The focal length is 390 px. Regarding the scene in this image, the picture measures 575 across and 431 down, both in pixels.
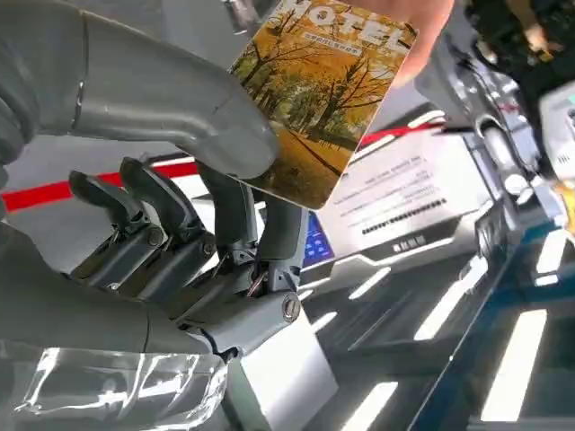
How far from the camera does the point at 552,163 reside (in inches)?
59.15

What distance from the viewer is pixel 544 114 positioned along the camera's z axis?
150.2 centimetres

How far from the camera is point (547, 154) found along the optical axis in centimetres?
151.9

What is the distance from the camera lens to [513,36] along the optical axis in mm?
1612

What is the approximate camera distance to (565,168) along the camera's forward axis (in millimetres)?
1465

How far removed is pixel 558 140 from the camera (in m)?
1.48
